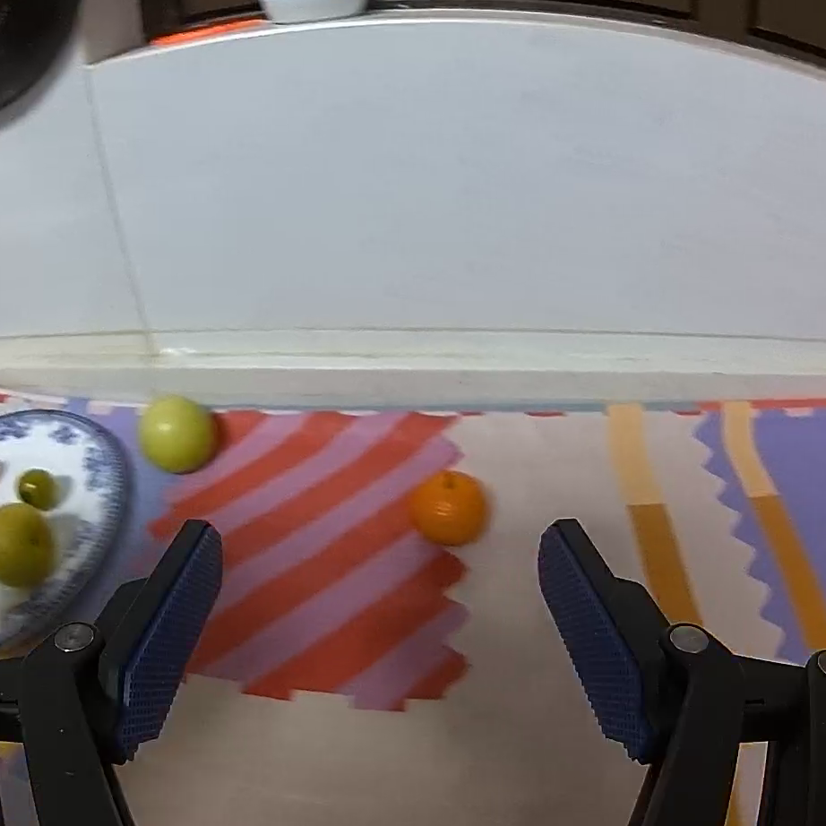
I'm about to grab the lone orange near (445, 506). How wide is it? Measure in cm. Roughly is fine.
Roughly 4 cm

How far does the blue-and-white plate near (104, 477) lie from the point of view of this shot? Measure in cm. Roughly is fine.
Roughly 31 cm

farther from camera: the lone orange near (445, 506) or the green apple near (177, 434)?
The green apple

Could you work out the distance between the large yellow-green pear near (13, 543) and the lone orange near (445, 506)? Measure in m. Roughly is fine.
Roughly 0.23 m

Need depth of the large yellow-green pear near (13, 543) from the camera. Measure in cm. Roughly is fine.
Roughly 23 cm

